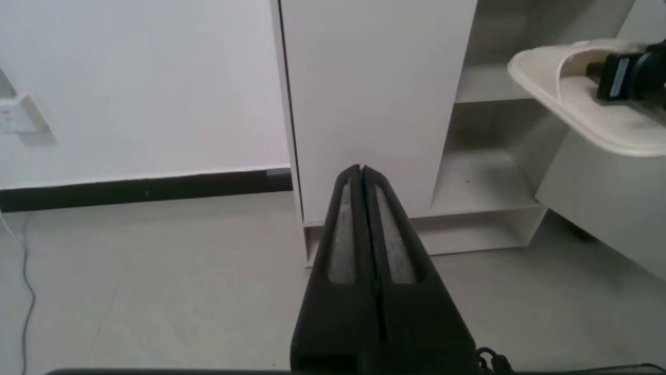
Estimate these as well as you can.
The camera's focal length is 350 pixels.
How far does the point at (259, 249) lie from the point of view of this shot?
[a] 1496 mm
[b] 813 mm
b
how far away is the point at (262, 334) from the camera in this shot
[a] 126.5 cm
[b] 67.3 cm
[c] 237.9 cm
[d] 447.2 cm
b
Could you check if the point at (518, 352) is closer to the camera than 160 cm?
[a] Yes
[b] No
a
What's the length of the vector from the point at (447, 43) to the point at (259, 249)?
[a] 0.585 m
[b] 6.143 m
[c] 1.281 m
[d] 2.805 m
a
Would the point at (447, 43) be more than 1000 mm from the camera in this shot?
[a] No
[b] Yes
a
